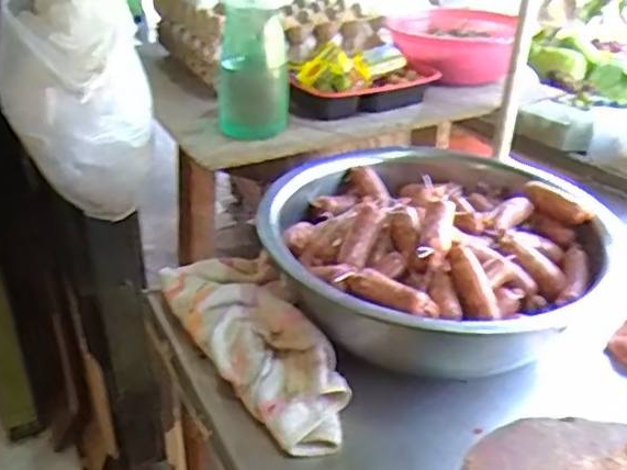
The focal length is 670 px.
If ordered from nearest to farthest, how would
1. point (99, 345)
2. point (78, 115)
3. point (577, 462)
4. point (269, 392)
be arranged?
point (577, 462), point (269, 392), point (78, 115), point (99, 345)

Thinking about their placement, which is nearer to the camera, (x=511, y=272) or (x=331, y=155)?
(x=511, y=272)

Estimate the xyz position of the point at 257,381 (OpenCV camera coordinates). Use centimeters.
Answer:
(-5.3, 13.9, 63.0)

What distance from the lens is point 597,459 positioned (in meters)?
0.485

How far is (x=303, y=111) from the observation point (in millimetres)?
915

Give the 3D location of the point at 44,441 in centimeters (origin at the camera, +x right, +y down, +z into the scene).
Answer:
(-56.8, 43.8, 138.0)

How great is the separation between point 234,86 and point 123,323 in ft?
1.952

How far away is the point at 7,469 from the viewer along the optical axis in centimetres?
129.4

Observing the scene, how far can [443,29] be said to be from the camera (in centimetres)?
119.7

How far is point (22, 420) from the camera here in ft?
4.444

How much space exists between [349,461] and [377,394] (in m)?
0.082

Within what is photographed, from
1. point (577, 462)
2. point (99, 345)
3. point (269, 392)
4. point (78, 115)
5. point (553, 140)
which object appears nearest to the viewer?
point (577, 462)

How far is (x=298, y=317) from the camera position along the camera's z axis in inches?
26.80

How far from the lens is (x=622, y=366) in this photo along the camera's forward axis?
723 millimetres

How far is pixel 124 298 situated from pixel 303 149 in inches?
21.46

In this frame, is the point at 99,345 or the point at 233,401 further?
the point at 99,345

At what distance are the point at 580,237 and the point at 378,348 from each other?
0.893 ft

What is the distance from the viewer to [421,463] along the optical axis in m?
0.620

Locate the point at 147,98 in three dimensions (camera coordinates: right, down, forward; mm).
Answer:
(-230, -189, 912)

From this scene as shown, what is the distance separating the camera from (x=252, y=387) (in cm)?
62.8

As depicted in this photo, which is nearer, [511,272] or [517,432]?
[517,432]

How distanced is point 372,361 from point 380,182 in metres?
0.252

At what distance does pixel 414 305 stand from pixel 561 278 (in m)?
0.195
